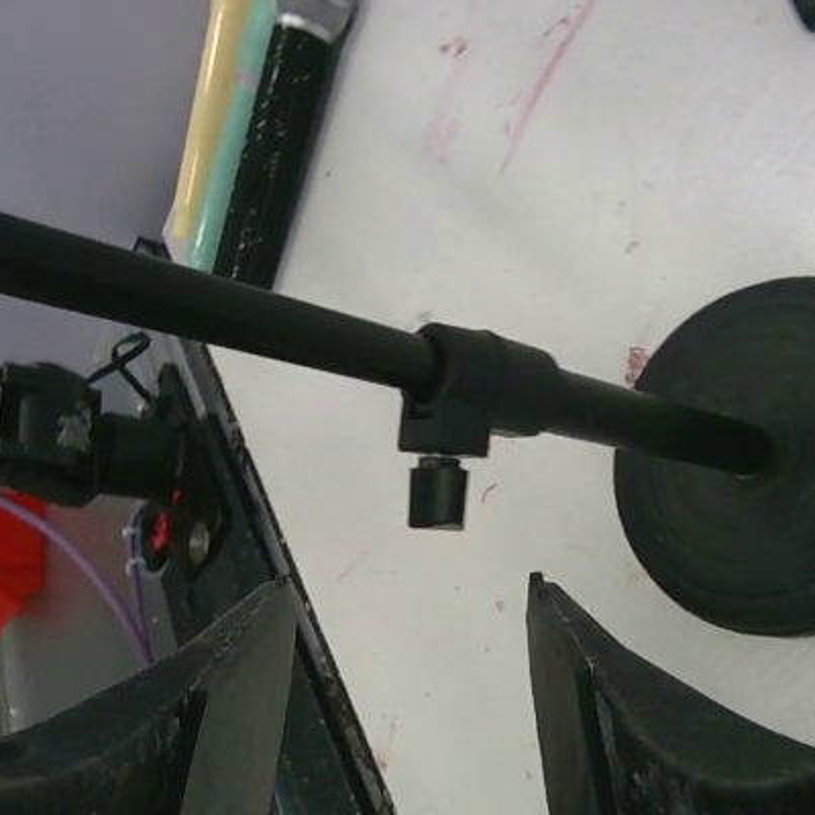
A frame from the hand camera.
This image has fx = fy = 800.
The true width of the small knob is 12 mm.
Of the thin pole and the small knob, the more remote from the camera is the small knob.
